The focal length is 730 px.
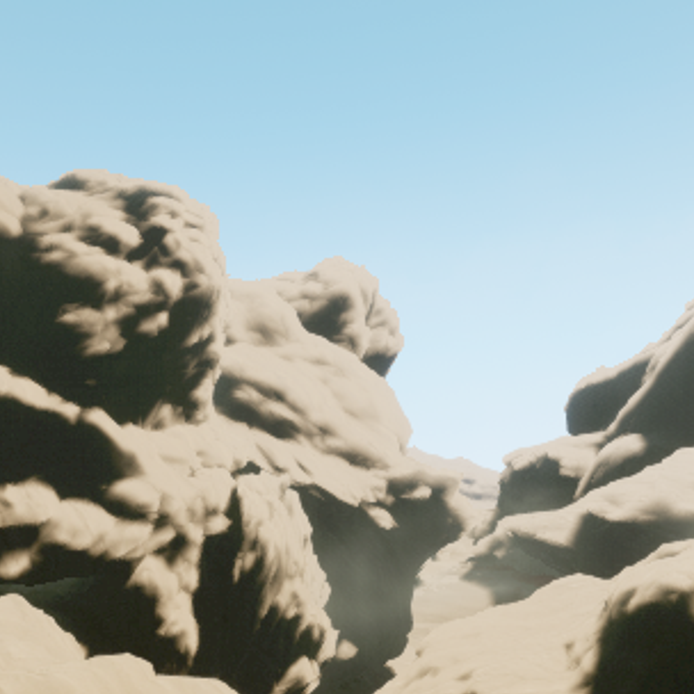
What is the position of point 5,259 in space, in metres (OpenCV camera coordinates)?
(-20.32, -4.71, 47.08)

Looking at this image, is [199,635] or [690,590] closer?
[690,590]

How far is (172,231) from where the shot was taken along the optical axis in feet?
164

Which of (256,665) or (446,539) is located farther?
(446,539)

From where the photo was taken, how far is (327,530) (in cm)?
6205

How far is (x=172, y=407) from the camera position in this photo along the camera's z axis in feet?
152

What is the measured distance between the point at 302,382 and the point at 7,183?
3085 centimetres

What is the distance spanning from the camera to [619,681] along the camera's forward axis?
28.0 meters

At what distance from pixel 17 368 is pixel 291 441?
3005 cm

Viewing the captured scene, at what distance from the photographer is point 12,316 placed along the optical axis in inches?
1716

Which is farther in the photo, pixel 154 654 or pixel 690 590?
pixel 154 654

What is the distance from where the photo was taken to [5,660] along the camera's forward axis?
22735mm

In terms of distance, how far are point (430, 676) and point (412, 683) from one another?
51.1 inches

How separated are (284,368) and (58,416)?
34.9 m

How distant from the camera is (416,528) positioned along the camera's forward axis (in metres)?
64.8

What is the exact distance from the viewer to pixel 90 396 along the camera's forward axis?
1643 inches

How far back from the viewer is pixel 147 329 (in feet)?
147

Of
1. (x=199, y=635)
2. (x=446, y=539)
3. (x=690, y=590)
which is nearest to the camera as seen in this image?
(x=690, y=590)

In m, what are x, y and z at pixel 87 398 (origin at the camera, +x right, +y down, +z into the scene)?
(-14.24, 3.20, 41.62)

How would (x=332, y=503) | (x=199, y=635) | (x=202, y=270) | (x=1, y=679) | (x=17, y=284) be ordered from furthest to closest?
1. (x=332, y=503)
2. (x=202, y=270)
3. (x=17, y=284)
4. (x=199, y=635)
5. (x=1, y=679)

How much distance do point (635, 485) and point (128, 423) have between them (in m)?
50.6

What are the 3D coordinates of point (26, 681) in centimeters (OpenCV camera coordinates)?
(-628, 659, 1376)

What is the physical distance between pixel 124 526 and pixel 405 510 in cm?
3239
